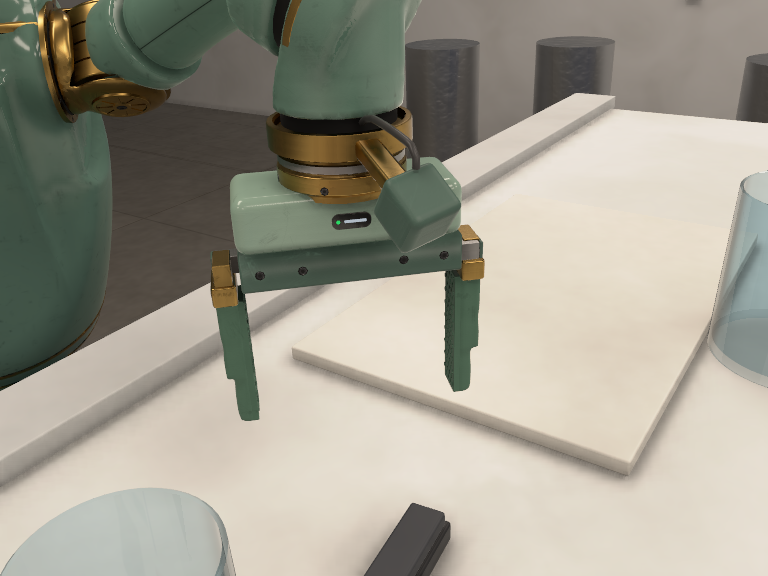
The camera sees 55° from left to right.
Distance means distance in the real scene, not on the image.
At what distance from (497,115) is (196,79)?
2.544m

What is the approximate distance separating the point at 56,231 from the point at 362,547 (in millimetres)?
568

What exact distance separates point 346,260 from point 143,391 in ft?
0.985

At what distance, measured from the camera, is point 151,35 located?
27.03 inches

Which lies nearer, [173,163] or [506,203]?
[506,203]

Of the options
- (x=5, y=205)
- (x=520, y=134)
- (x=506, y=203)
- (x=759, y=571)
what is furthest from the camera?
(x=520, y=134)

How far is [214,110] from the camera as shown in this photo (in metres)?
5.604

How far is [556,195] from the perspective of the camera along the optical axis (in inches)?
38.63

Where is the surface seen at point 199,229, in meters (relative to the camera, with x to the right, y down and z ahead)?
(-0.844, -0.268, 3.359)

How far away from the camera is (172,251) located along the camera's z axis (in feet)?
10.293

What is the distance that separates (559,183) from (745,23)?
3017mm

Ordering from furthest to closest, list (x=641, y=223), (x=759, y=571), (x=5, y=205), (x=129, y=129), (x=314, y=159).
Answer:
(x=129, y=129)
(x=641, y=223)
(x=5, y=205)
(x=759, y=571)
(x=314, y=159)

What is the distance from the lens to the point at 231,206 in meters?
0.342

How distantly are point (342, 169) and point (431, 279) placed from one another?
0.410m

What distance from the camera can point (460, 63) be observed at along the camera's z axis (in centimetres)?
303.5

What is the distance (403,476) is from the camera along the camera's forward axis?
1.615 ft

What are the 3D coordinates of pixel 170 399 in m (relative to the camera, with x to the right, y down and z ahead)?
(-0.170, 0.089, 0.585)

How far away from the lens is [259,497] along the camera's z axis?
47.9 cm

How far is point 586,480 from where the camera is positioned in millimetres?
482

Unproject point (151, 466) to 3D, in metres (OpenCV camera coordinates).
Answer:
(-0.162, 0.124, 0.512)

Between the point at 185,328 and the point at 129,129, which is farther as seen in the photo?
the point at 129,129

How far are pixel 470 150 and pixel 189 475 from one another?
751 mm
